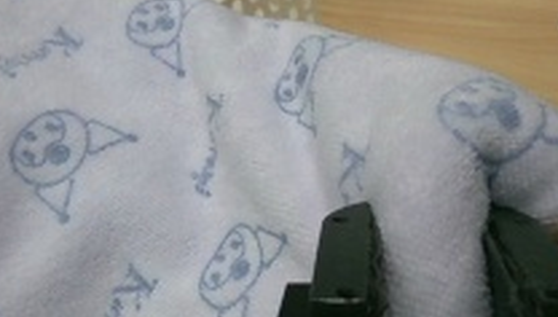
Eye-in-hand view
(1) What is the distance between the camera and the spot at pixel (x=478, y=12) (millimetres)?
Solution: approx. 411 mm
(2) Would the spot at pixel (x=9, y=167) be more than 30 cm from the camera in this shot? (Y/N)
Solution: N
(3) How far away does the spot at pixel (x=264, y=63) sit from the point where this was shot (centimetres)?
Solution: approx. 15.9 cm
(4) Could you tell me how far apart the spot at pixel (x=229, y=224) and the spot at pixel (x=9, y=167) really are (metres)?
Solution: approx. 0.053 m
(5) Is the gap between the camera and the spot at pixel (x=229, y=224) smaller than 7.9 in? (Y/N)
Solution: Y
